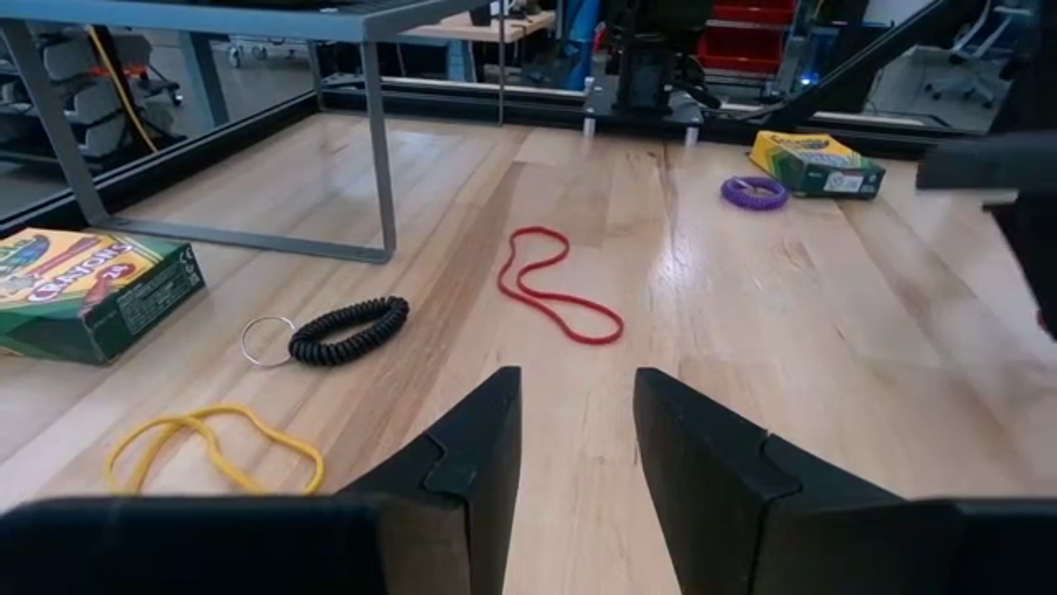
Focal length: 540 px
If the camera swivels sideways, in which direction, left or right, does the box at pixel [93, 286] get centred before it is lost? left
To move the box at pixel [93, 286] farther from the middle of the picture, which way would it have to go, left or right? left
